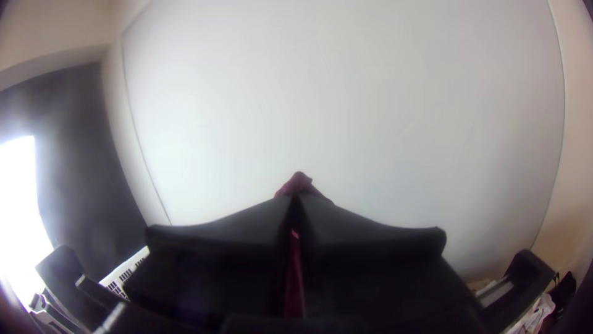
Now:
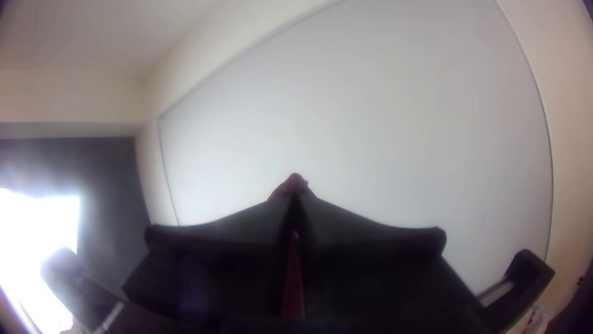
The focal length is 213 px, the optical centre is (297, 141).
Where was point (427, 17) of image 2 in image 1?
out of view
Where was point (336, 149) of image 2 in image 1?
[322, 46]
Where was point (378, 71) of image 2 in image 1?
out of view
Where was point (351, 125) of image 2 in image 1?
[343, 18]
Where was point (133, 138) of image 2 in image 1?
[97, 64]
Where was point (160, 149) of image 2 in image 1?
[123, 68]
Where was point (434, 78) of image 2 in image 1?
out of view
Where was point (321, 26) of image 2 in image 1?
out of view
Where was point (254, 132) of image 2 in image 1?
[220, 29]
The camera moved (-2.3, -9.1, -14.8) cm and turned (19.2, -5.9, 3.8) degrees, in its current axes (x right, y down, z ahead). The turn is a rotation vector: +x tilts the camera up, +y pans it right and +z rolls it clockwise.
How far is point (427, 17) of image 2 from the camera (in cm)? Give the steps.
Same point in image 1: out of view, so can't triangulate
Depth ≈ 49.9 cm
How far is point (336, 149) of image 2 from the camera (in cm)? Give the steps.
Same point in image 1: (322, 46)
Lens distortion: too large to triangulate
Depth ≈ 66.3 cm
